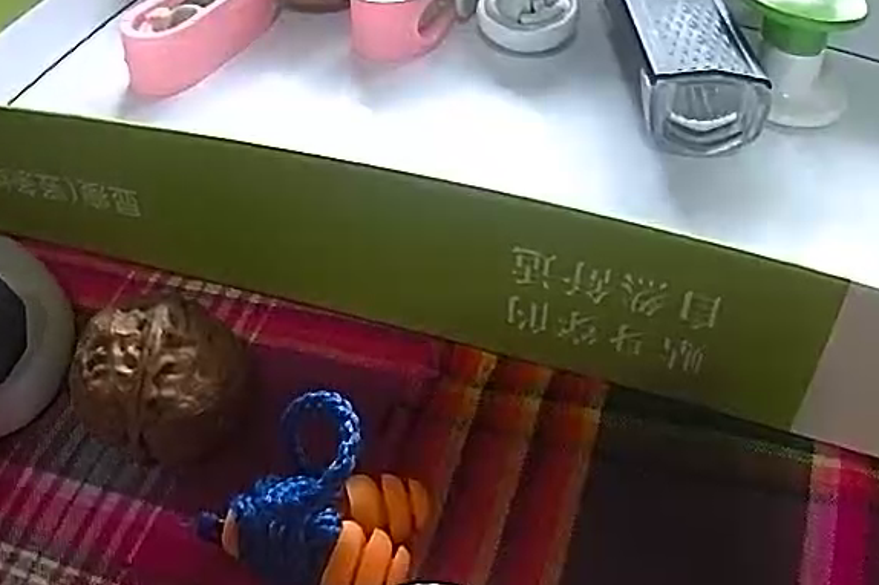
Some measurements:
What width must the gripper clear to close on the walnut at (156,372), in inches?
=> Something like 1.1 inches.
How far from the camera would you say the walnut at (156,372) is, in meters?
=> Approximately 0.137 meters.
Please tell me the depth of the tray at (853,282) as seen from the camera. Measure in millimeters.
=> The depth is 122 millimeters.
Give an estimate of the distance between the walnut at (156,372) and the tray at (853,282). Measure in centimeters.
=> About 10.2 centimeters, straight-line.
